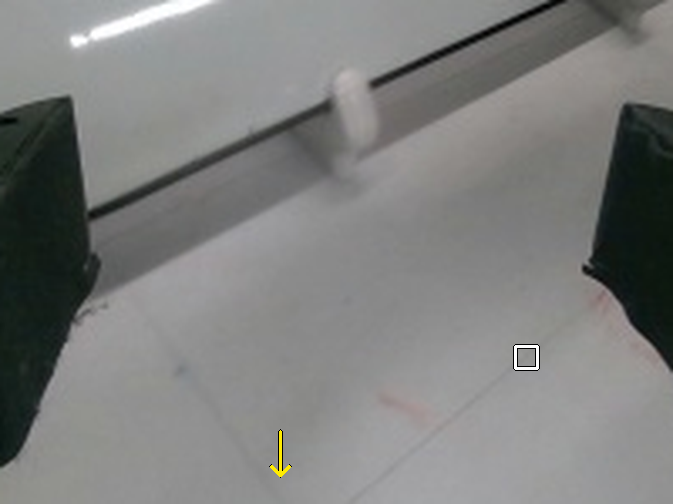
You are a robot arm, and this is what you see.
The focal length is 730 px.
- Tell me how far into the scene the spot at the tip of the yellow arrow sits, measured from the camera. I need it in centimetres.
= 17.5
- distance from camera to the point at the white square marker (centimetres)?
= 21.1
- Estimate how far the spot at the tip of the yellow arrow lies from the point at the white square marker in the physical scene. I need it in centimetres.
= 7.9
